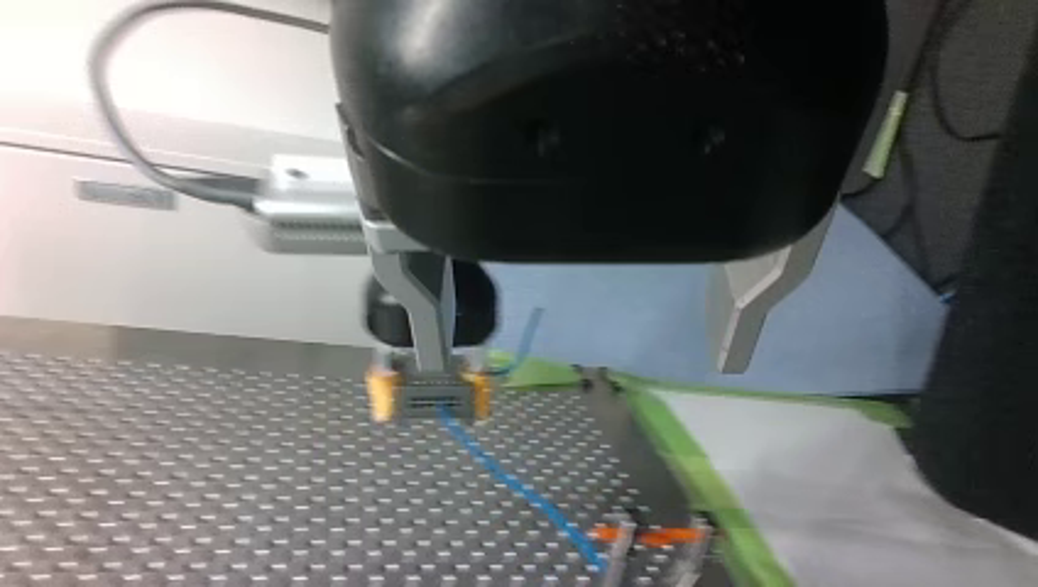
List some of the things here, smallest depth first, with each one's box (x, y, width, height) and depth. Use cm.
- orange and gray connector: [367, 367, 125, 56]; 40.2 cm
- blue cable: [438, 406, 169, 166]; 47.3 cm
- green tape: [627, 389, 166, 198]; 48.8 cm
- white paper sheet: [656, 391, 382, 196]; 61.0 cm
- green tape: [490, 350, 90, 39]; 68.1 cm
- green tape: [610, 372, 301, 56]; 79.5 cm
- blue sheet: [487, 208, 458, 186]; 91.7 cm

